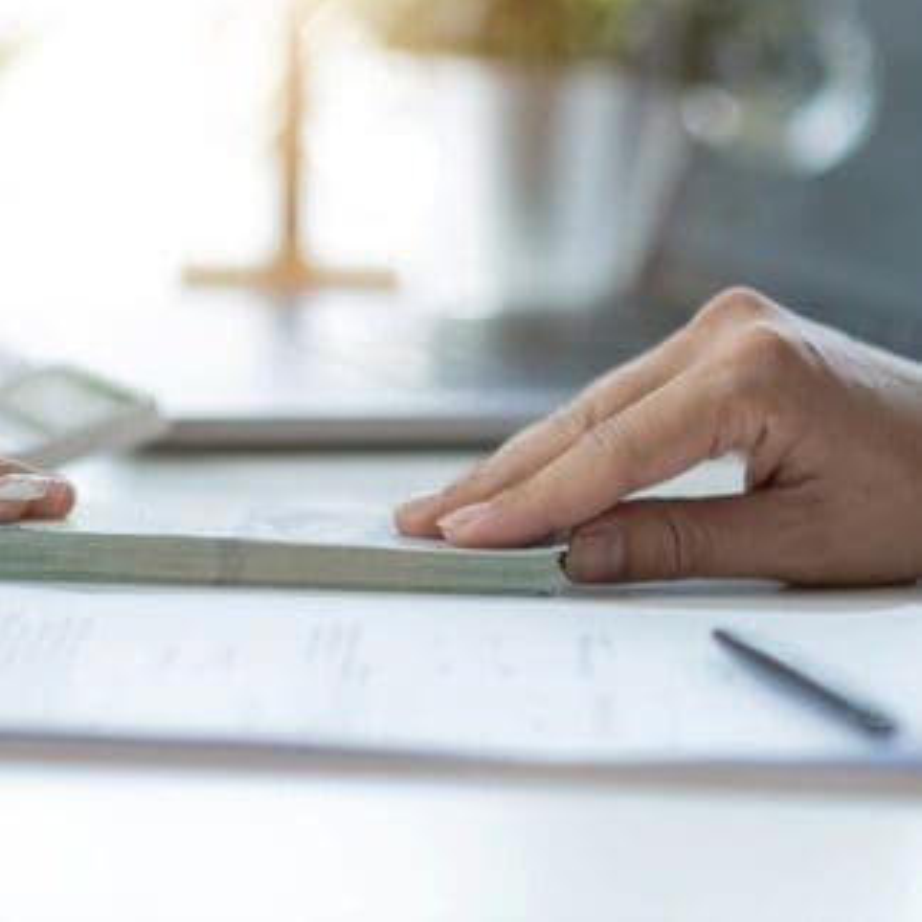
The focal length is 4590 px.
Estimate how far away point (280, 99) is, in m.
1.914
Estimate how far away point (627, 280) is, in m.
1.831
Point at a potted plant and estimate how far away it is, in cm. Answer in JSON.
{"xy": [535, 10], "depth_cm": 178.8}
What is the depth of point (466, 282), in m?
1.809
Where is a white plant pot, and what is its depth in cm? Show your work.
Position in the image: (541, 185)
Opposite edges: (412, 297), (659, 87)
Span in pixels = sqrt((659 - 412)^2 + (297 - 87)^2) = 324 px
Physical span ≈ 12.8 cm
Depth = focal length * physical span / span in pixels = 4590 * 12.8 / 324 = 181.3 cm
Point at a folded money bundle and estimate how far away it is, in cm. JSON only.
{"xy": [245, 552], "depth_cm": 118.9}
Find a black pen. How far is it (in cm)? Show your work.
Position in the image: (811, 687)
Opposite edges: (713, 633), (894, 733)
Span in pixels = sqrt((894 - 713)^2 + (733 - 633)^2) = 207 px
Physical span ≈ 4.8 cm
Depth = focal length * physical span / span in pixels = 4590 * 4.8 / 207 = 106.4 cm
